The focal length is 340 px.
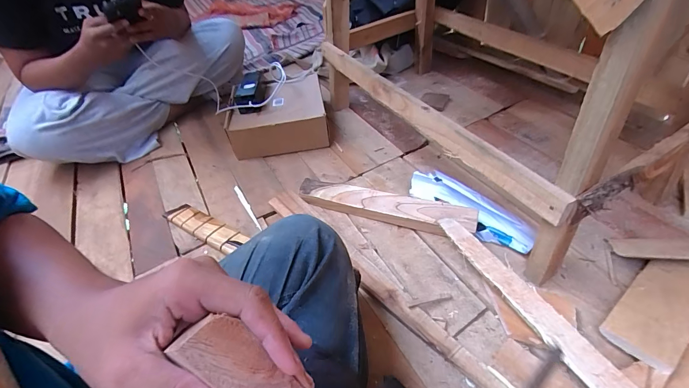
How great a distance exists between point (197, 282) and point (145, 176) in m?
0.877

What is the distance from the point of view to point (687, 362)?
1.511 feet

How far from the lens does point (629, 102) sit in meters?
0.391

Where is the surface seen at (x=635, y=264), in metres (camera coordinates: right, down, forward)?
(0.501, 0.122, 0.582)

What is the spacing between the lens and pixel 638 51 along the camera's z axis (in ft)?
1.133

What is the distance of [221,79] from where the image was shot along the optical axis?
113.8 centimetres

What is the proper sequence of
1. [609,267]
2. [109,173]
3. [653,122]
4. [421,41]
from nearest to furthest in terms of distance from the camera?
[609,267] → [653,122] → [109,173] → [421,41]

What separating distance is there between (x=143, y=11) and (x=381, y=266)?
0.754 m

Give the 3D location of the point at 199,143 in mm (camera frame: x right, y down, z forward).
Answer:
(-456, -159, 1061)

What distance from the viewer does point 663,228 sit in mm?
640

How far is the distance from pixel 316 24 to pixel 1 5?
3.414ft

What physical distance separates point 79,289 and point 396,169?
688 mm

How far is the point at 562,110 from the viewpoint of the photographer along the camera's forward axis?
871mm

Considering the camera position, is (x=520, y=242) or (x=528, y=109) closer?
(x=520, y=242)

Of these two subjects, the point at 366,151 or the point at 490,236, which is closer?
the point at 490,236

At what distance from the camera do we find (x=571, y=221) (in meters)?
0.482

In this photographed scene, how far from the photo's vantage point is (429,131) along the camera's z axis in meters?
0.653

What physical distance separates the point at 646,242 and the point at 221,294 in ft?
2.381

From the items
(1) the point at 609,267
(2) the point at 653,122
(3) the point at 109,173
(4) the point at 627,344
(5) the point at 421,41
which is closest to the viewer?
(4) the point at 627,344

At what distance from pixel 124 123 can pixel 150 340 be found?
3.048 ft

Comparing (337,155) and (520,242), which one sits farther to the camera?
(337,155)

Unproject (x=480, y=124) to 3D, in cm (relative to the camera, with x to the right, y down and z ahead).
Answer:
(37.4, -19.0, 92.9)

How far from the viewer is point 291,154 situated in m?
0.916
